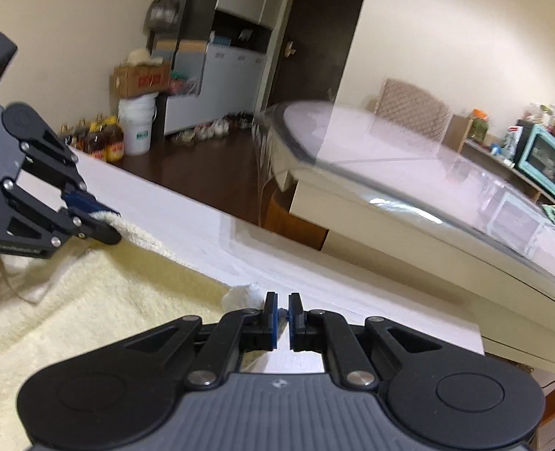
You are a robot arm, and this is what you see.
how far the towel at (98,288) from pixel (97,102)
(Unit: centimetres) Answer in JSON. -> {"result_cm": 200.8}
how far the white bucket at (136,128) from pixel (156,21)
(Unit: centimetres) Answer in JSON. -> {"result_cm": 89.2}
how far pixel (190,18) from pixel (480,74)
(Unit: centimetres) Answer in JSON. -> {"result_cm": 222.7}
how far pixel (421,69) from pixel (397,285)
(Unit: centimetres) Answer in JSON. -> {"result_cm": 152.4}
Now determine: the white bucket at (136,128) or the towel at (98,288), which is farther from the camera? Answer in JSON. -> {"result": "white bucket"}
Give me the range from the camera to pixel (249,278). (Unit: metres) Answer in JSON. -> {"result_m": 0.224}
